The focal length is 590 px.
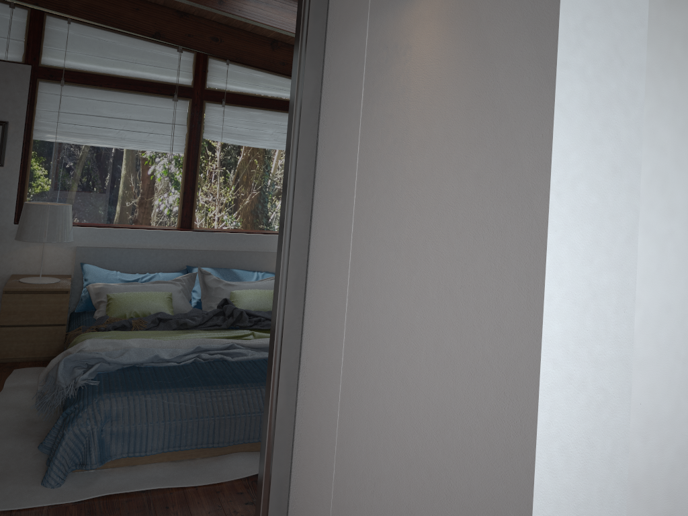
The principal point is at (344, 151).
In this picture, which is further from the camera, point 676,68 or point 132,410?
point 132,410

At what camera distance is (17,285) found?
420cm

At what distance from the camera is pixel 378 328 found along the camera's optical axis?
1066mm

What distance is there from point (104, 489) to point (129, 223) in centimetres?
288

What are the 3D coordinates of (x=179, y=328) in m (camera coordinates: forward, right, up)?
(3.90, -1.10, -1.18)

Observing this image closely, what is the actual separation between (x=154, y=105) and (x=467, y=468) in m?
4.88

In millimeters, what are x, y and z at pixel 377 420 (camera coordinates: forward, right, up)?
(1037, 60, -475)

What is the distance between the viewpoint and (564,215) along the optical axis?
722mm

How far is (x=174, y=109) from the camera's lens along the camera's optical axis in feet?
17.4

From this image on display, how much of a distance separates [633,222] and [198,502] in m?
2.45

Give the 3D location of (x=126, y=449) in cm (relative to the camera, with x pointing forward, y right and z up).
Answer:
(272, -101, -138)

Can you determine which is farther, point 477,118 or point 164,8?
point 164,8

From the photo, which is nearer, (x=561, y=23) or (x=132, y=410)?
(x=561, y=23)

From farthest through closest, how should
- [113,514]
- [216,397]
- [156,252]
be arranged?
[156,252], [216,397], [113,514]

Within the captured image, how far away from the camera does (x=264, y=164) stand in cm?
567

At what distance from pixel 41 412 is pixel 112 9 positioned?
3.37 m

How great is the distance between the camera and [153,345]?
3.52 metres

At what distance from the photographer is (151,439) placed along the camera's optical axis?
9.06 feet

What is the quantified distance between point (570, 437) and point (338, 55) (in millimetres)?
911

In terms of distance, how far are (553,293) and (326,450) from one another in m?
0.73

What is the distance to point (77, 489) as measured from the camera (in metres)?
2.52

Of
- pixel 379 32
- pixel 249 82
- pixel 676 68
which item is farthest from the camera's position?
pixel 249 82

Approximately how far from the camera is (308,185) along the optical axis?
1410mm
